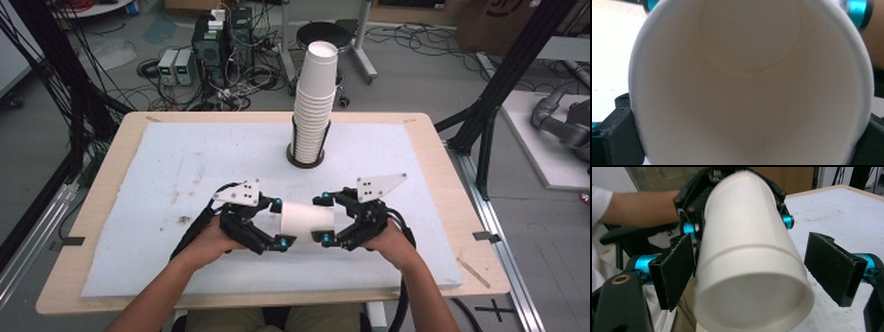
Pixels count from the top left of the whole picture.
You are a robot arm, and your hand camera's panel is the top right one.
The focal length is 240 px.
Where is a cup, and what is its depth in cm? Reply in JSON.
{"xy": [749, 96], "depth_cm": 13.6}
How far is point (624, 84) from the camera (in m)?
0.306
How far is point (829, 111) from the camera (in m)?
0.089
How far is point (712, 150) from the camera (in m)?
0.112
